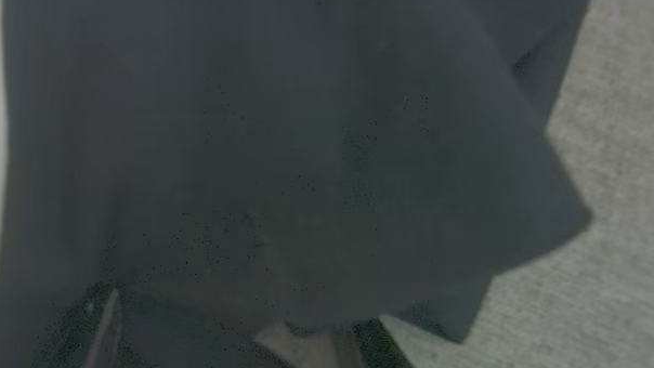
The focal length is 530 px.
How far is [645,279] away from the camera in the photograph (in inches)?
4.60

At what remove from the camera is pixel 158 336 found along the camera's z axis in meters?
0.097

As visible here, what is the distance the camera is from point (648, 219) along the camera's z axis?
0.397 ft

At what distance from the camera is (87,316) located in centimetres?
8.8

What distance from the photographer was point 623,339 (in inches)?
4.41

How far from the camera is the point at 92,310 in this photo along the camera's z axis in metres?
0.090

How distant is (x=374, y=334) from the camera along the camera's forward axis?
9.6 centimetres

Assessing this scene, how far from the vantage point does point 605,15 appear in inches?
5.37
